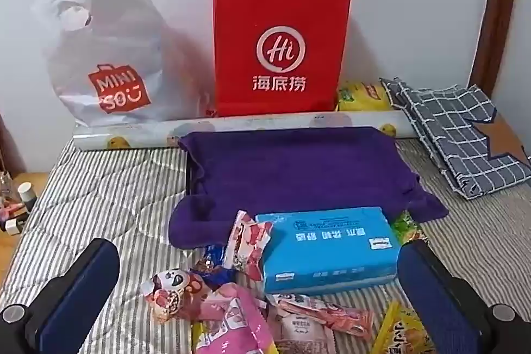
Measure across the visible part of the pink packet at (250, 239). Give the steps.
True size ≈ 5.4 cm
Edge pixels: (242, 272), (255, 221)
Size in the image = √((255 − 242)² + (272 − 221)²) = 53 px
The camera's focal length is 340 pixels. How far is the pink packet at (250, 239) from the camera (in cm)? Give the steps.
Depth = focal length × true size ÷ size in the image = 340 × 5.4 ÷ 53 = 34.6 cm
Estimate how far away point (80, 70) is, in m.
0.49
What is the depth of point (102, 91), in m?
0.52
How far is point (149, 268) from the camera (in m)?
0.36
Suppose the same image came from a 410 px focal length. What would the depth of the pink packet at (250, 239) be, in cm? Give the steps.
Depth = focal length × true size ÷ size in the image = 410 × 5.4 ÷ 53 = 41.8 cm
